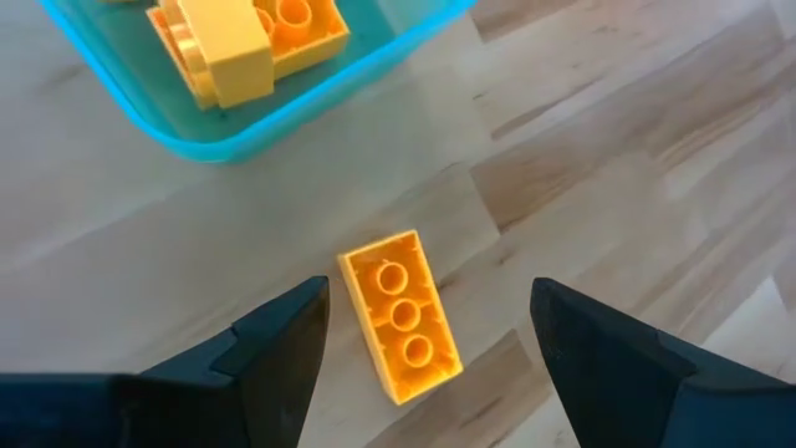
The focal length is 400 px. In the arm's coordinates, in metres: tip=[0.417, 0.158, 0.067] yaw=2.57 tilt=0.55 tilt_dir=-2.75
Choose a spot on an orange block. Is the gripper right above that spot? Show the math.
Orange block: at (386, 268)
Spot straight below the gripper: (378, 288)
Error right in the image ~ 0.004 m
Error up in the image ~ 0.009 m
Image right, in the arm's axes = (cos(yaw), sin(yaw)) = (cos(2.57), sin(2.57)) = (-0.841, 0.541)
Image up, in the arm's axes = (-sin(yaw), cos(yaw)) = (-0.541, -0.841)
Move = error right * image right + error up * image up = 0.004 * (-0.841, 0.541) + 0.009 * (-0.541, -0.841) = (-0.008, -0.005) m
New position = tip + move = (0.417, 0.158) + (-0.008, -0.005) = (0.409, 0.153) m
Length of the move = sqrt((-0.008)**2 + (-0.005)**2) = 0.009 m
Lined up (within 0.02 m)? 0.009 < 0.02, so yes
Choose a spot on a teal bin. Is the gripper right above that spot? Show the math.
Teal bin: at (289, 107)
Spot straight below the gripper: (378, 288)
Error right in the image ~ -0.040 m
Error up in the image ~ 0.053 m
Image right, in the arm's axes = (cos(yaw), sin(yaw)) = (cos(2.57), sin(2.57)) = (-0.841, 0.541)
Image up, in the arm's axes = (-sin(yaw), cos(yaw)) = (-0.541, -0.841)
Move = error right * image right + error up * image up = -0.040 * (-0.841, 0.541) + 0.053 * (-0.541, -0.841) = (0.005, -0.066) m
New position = tip + move = (0.417, 0.158) + (0.005, -0.066) = (0.422, 0.092) m
Length of the move = sqrt(0.005**2 + (-0.066)**2) = 0.066 m
Lined up (within 0.02 m)? 0.066 >= 0.02, so no
